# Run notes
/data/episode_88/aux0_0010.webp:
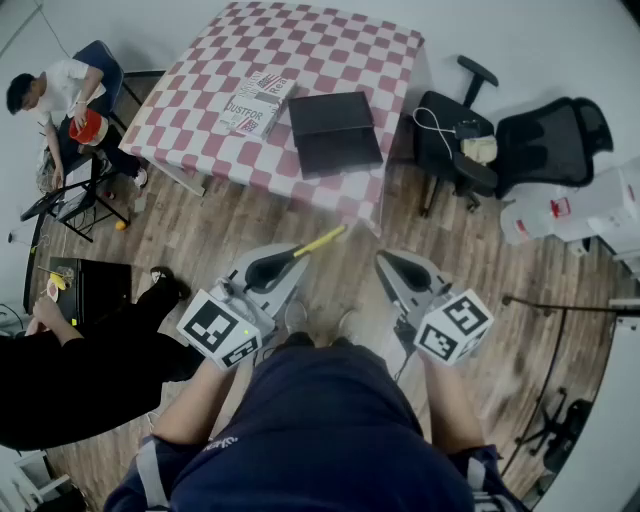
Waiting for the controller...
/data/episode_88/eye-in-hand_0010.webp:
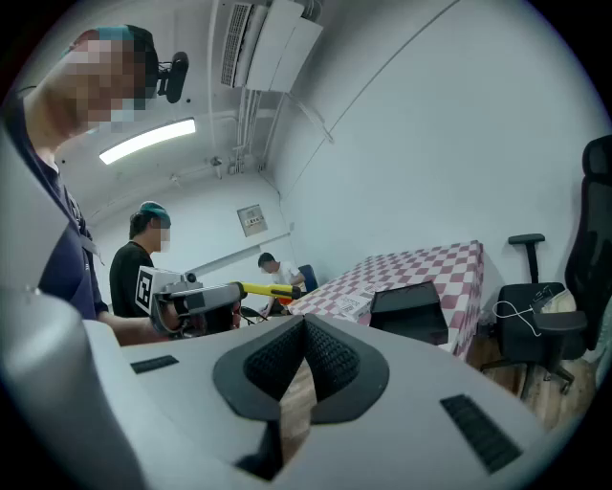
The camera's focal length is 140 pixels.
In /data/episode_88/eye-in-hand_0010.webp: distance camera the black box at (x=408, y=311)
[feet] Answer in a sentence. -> From the look of it, the black box at (x=408, y=311) is 1.3 ft from the camera.
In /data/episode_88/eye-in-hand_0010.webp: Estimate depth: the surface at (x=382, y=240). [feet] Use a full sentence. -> The camera's distance to the surface at (x=382, y=240) comes out to 4.2 ft.
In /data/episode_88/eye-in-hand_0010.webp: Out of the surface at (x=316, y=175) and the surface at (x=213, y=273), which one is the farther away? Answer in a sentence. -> Checking the surface at (x=316, y=175) against the surface at (x=213, y=273), the farther from the camera turns out to be the surface at (x=213, y=273).
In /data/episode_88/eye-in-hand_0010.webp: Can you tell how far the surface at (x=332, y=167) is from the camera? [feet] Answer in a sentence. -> Along the camera's viewing axis, the surface at (x=332, y=167) is 4.8 ft out.
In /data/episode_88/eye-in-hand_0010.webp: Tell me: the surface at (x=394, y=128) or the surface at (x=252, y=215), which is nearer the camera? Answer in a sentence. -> Between the surface at (x=394, y=128) and the surface at (x=252, y=215), the one that comes first in depth is the surface at (x=394, y=128).
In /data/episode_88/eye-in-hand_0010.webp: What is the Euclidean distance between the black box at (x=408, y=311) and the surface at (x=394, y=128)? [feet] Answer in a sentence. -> Going straight from the black box at (x=408, y=311) to the surface at (x=394, y=128) covers 3.9 ft.
